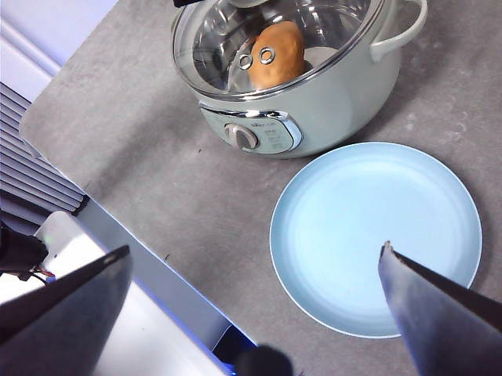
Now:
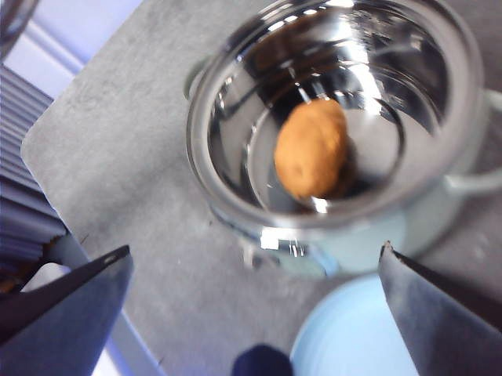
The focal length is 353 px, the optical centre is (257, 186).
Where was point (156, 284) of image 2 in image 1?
[157, 204]
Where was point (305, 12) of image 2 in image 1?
out of view
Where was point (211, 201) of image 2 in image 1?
[201, 94]
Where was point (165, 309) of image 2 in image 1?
[166, 220]
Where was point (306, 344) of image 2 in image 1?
[284, 211]
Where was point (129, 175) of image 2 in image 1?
[124, 128]
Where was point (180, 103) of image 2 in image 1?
[165, 66]
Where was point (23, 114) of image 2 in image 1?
[8, 122]
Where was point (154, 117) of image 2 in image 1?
[143, 81]
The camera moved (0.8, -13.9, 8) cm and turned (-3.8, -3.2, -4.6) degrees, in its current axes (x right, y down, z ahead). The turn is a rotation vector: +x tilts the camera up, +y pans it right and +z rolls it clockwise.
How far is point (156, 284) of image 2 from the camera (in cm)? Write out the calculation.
Match in image 1: (157, 204)
Lens distortion: small
With the camera's turn undone = (157, 204) rotated by (3.8, 3.2, 4.6) degrees = (178, 173)
Parallax in y = 173 − 284 = -111 px
Pixels from centre = 173 − 186 = -13 px
Depth = (focal length × move down − pixels from centre × move ahead) ÷ parallax = (353 × (-13.9) − (-13) × 8) ÷ (-111) = (-4906.7 − (-104)) ÷ (-111) = -4802.7 ÷ (-111) = 43.3 cm
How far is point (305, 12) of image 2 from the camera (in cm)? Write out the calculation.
Match in image 1: out of view, so can't triangulate
Depth ≈ 33.3 cm
